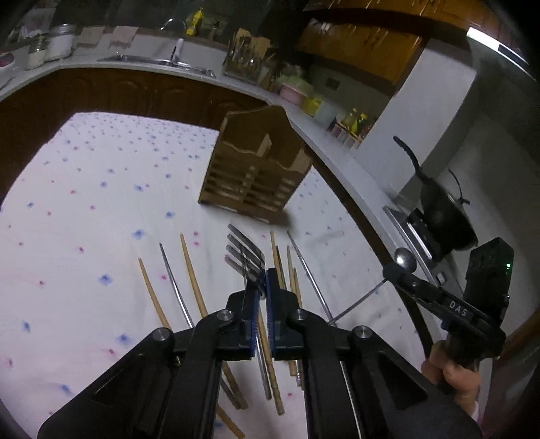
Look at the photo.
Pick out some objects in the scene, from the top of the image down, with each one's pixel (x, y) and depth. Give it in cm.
wooden utensil holder: [258, 161]; 29.1 cm
gas stove: [435, 264]; 50.5 cm
wooden chopstick: [293, 368]; 20.6 cm
metal chopstick: [263, 371]; 19.2 cm
wooden chopstick: [235, 388]; 16.6 cm

